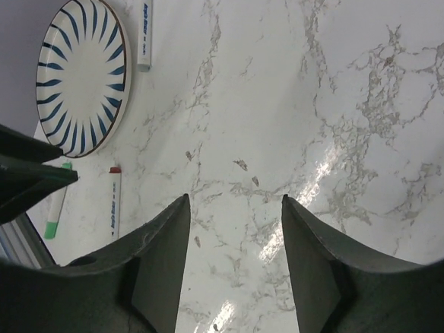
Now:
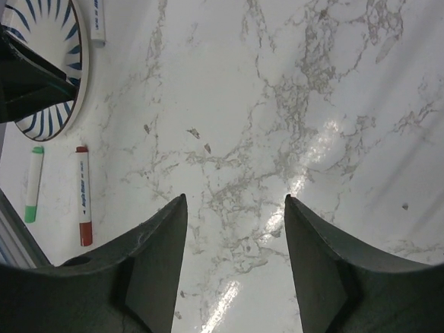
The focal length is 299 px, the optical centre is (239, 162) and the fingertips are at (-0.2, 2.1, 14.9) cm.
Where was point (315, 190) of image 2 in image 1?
[372, 233]
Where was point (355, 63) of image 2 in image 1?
[421, 111]
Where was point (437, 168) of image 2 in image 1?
out of view
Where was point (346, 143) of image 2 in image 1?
[408, 188]
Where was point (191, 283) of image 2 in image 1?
[226, 317]
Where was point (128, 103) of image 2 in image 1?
[171, 128]
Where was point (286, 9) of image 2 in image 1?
[349, 53]
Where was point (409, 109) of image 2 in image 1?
out of view
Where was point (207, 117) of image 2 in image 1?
[256, 150]
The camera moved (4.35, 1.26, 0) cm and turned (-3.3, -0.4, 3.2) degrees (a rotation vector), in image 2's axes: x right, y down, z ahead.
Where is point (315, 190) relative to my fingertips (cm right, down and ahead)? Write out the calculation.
In image 1: (372, 233)
Lens distortion: small
Without the rotation = (372, 233) rotated by (3.3, 0.4, -3.2) degrees = (376, 208)
Disparity in x = 376 − 315 = 61 px
Pixels from centre = 376 − 239 = 137 px
Depth = (focal length × move right − pixels from centre × move ahead) / disparity = (299 × 4.35 − 137 × 0) / 61 = (1300.65 − 0) / 61 = 1300.65 / 61 = 21.3 cm
Right of the camera = (x − centre x) × depth / focal length = (315 − 239) × 21.3 / 299 = 5.4 cm
Down from the camera = (y − centre y) × depth / focal length = (190 − 162) × 21.3 / 299 = 2.0 cm
Offset = (right, down, depth) − fingertips = (5.4, 2.0, 21.3) − (-0.2, 2.1, 14.9) = (5.6, -0.1, 6.4) cm
Would the fingertips close on that exact spot? no
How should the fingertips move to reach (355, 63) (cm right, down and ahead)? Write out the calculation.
In image 1: (421, 111)
Lens distortion: small
Without the rotation = (421, 111) rotated by (3.3, 0.4, -3.2) degrees = (423, 82)
Disparity in x = 423 − 355 = 68 px
Pixels from centre = 423 − 239 = 184 px
Depth = (focal length × move right − pixels from centre × move ahead) / disparity = (299 × 4.35 − 184 × 0) / 68 = (1300.65 − 0) / 68 = 1300.65 / 68 = 19.1 cm
Right of the camera = (x − centre x) × depth / focal length = (355 − 239) × 19.1 / 299 = 7.4 cm
Down from the camera = (y − centre y) × depth / focal length = (63 − 162) × 19.1 / 299 = -6.3 cm
Offset = (right, down, depth) − fingertips = (7.4, -6.3, 19.1) − (-0.2, 2.1, 14.9) = (7.6, -8.4, 4.2) cm
Would the fingertips close on that exact spot? no
